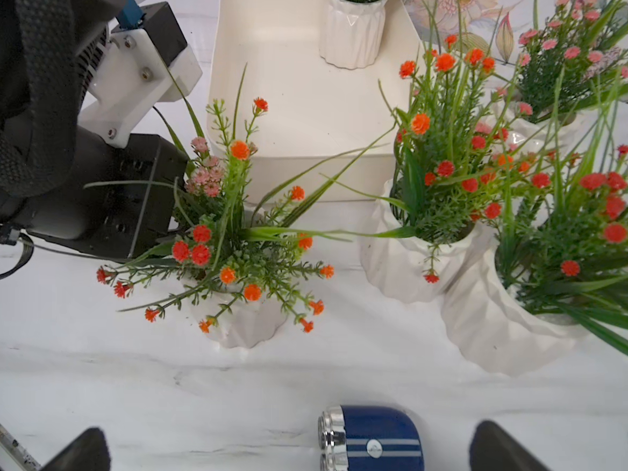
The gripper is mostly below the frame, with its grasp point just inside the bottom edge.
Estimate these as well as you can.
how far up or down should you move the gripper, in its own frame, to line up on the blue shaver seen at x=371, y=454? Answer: 13.9 cm down
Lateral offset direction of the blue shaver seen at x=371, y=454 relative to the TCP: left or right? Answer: right
